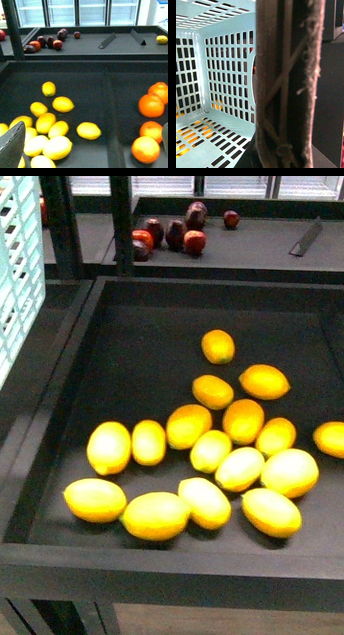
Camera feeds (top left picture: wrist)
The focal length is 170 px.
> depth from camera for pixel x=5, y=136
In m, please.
~0.080 metres
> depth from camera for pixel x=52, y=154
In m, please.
~0.474 metres
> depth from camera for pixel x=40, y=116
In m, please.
~0.627 metres
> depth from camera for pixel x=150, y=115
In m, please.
~0.635 metres
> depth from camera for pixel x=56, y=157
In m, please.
~0.478 metres
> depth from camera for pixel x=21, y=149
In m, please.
~0.090 metres
